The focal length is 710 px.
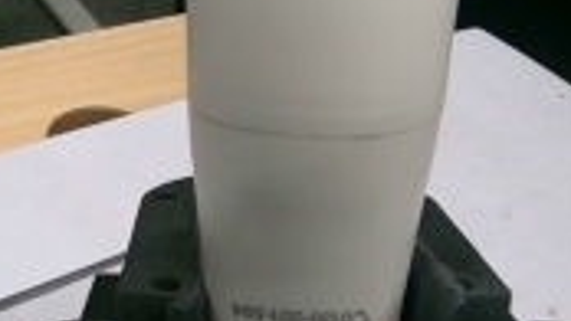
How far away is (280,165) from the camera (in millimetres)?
75

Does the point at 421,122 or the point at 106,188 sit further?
the point at 106,188

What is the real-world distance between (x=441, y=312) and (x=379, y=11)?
0.114 feet

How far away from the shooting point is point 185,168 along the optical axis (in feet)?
0.943

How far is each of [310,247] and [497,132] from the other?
0.992ft

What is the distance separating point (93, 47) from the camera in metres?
0.378

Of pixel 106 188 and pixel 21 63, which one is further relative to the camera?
pixel 21 63

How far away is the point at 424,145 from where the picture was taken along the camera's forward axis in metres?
0.080

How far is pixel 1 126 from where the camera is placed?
0.315 meters

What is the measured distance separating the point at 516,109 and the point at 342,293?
0.328 m

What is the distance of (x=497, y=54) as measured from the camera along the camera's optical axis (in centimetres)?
42.9

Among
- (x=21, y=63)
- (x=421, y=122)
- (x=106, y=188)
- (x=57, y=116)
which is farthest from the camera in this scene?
(x=21, y=63)

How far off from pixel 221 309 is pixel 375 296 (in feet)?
0.060

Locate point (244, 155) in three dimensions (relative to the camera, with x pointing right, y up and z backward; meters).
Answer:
(-0.004, 0.000, -0.076)

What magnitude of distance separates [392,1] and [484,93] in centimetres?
33.4

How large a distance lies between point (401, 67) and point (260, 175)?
0.059 feet

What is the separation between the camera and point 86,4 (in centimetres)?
160.9

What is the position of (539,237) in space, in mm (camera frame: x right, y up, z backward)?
(107, -33, -306)

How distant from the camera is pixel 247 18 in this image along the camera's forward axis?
71 mm

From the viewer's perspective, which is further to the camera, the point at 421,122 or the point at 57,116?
the point at 57,116

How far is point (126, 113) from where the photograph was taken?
34.2 centimetres

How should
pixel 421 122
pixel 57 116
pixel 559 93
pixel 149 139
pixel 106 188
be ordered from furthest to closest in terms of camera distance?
pixel 559 93, pixel 57 116, pixel 149 139, pixel 106 188, pixel 421 122

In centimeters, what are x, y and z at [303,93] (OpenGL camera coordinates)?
(0.2, 0.6, -7.2)
